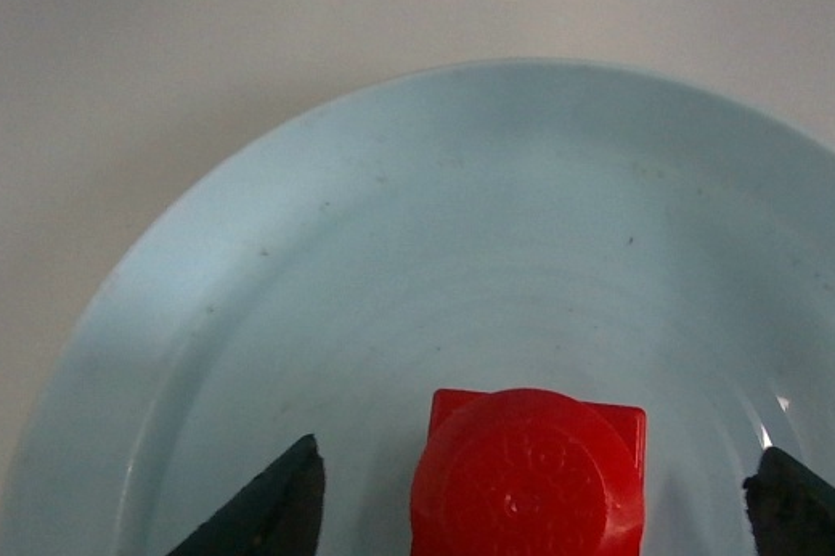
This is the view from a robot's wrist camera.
Whether the light blue plate located at [591, 232] is to the gripper's right.
A) No
B) Yes
=> B)
Depth to the small red block located at [527, 484], please.
A) 127 millimetres
B) 79 millimetres
=> B)
If I want the jaws centered on the light blue plate located at [591, 232] vertically in the wrist view, how far up or down do I go in millimetres?
=> up: 15 millimetres
Could you tell me how far to the left or right the small red block located at [527, 484] is from the fingers in millimetres?
=> left: 2 millimetres
how far in front of the tool tip is the light blue plate located at [591, 232], along the approach
A) 97 millimetres
B) 30 millimetres
C) 174 millimetres
D) 54 millimetres
=> D)
